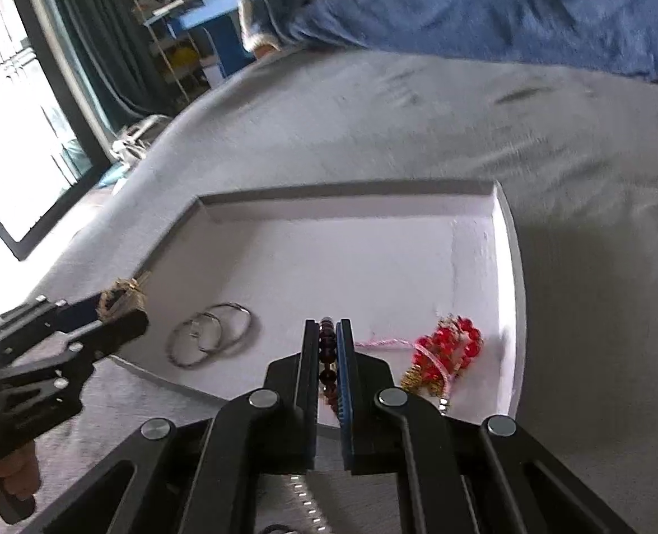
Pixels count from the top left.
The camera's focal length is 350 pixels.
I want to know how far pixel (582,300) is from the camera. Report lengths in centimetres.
18.8 cm from the camera.
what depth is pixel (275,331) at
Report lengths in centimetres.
24.1 cm, roughly.
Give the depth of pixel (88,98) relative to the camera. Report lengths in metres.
Depth: 1.423 m.
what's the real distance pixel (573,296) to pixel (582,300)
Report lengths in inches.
Around 0.3 in, point to point.
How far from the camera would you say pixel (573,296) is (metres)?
0.192 m from the camera.
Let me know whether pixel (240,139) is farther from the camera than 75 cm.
no
